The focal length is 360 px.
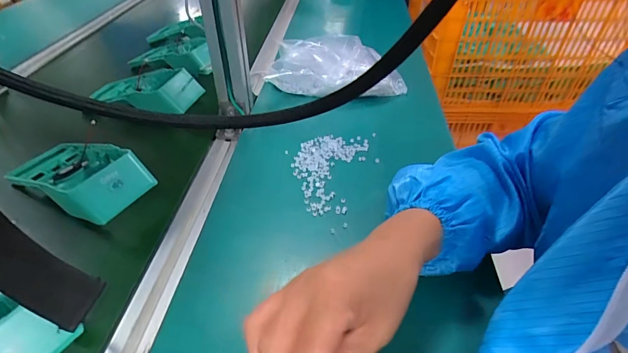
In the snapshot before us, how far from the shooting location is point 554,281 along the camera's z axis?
0.695ft

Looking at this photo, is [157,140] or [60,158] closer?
[60,158]

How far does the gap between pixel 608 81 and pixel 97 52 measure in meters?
1.716

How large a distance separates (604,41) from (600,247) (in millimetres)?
1181

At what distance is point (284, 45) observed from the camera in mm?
613

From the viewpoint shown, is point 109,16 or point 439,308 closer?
point 439,308

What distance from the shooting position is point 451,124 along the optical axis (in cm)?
125.6

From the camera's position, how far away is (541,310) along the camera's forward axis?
0.703 ft

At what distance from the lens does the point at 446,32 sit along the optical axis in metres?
1.015

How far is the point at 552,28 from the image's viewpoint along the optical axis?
1.054 meters

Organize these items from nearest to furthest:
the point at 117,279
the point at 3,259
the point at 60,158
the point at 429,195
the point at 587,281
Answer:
1. the point at 3,259
2. the point at 587,281
3. the point at 429,195
4. the point at 117,279
5. the point at 60,158

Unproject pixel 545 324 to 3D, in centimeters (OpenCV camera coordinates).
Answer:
(13.5, 8.6, 21.0)

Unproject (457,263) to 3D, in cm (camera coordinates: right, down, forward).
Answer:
(12.2, 7.4, 30.5)

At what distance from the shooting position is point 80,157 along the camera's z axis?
17.75 inches

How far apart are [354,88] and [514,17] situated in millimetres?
1153

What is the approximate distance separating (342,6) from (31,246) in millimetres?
1085

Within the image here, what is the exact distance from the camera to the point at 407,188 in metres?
0.331

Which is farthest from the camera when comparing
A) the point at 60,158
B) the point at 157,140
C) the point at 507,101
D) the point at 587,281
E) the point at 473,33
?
the point at 507,101

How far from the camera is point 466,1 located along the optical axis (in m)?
0.986

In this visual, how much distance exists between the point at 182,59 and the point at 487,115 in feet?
3.349

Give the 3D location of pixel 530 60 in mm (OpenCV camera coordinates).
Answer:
(668, -358, 1113)

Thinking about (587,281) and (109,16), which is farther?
(109,16)

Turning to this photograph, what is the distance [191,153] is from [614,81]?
1.516 feet
